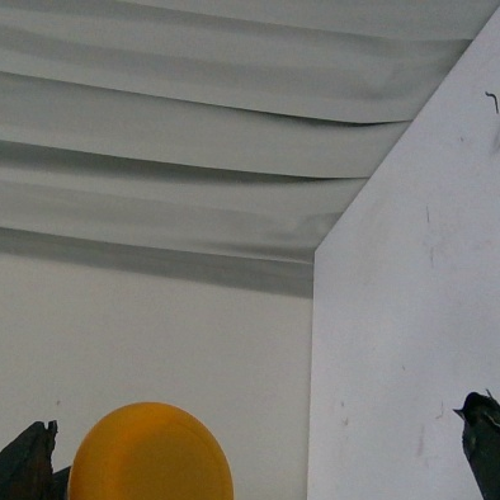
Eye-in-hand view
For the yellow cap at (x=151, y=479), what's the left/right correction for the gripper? Roughly 1.7 cm to the left.
